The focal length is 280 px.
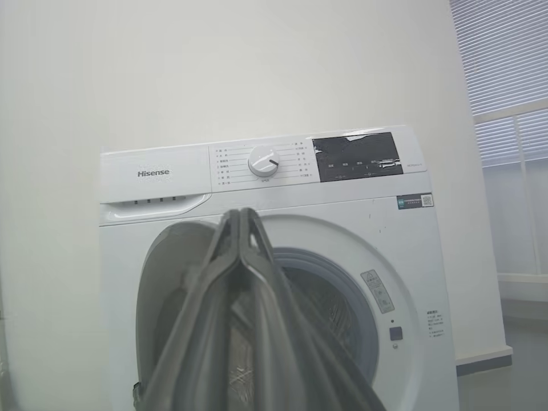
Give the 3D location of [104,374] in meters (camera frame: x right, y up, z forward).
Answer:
(-0.614, -0.616, 0.960)

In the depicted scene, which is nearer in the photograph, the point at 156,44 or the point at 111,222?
the point at 111,222

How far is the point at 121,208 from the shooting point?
459 mm

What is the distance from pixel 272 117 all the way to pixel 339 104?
0.278 m

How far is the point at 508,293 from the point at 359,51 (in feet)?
4.964

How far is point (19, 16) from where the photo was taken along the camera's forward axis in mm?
1003

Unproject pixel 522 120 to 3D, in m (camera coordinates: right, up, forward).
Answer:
(1.368, 0.470, 1.554)

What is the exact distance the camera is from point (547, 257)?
1523mm

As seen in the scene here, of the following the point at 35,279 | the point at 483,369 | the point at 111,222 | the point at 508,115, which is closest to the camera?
the point at 111,222

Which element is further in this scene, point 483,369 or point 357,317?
point 483,369

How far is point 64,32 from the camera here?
3.348ft

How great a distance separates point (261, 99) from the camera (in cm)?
109.3

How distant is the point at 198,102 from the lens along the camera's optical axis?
41.88 inches

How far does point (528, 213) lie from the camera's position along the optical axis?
1.576 metres

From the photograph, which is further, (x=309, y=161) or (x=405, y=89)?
(x=405, y=89)

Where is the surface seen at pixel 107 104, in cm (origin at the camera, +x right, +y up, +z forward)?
(-65.0, 39.7, 102.3)

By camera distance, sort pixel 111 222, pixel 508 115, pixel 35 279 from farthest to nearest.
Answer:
pixel 508 115
pixel 35 279
pixel 111 222

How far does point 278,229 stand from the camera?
50.4cm

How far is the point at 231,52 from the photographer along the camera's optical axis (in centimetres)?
108.7

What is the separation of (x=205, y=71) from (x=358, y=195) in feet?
2.862

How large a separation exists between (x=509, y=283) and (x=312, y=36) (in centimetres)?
164.6

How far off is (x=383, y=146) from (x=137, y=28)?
3.598ft

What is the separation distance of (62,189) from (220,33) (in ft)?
2.856
